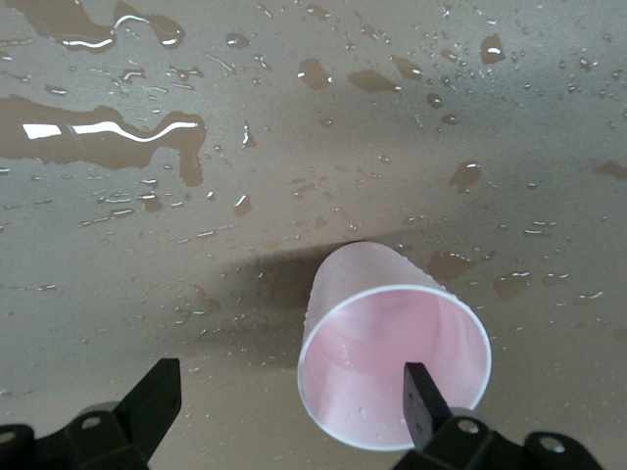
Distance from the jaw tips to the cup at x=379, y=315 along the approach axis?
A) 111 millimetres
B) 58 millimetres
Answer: B) 58 millimetres
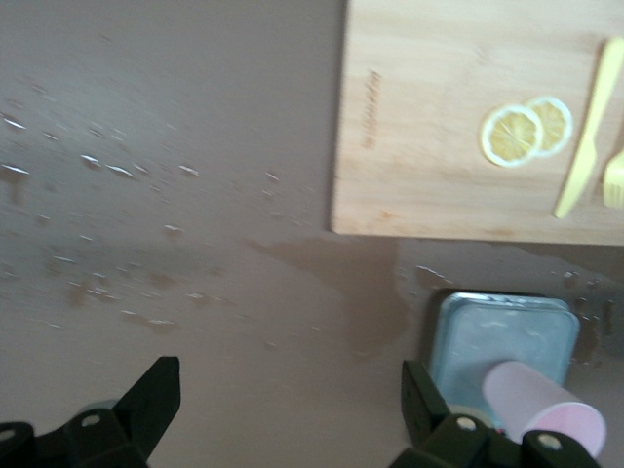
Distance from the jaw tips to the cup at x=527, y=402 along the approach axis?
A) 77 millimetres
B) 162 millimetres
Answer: B) 162 millimetres
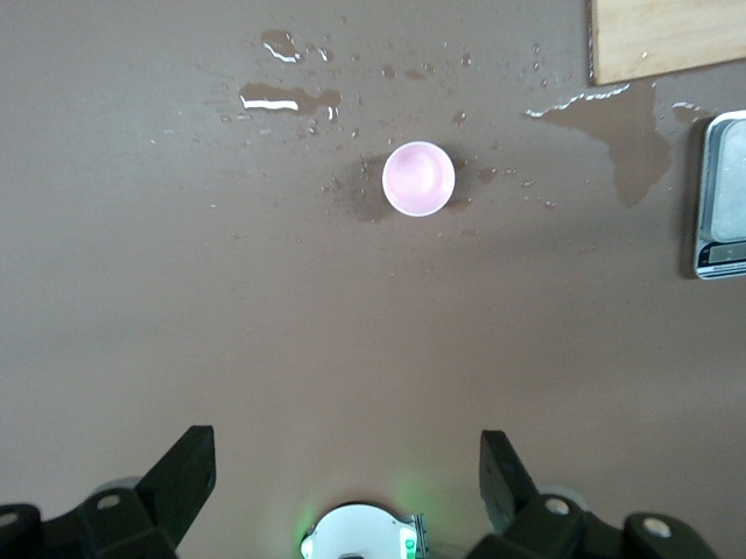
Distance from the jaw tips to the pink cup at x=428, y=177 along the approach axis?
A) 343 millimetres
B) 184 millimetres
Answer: A) 343 millimetres
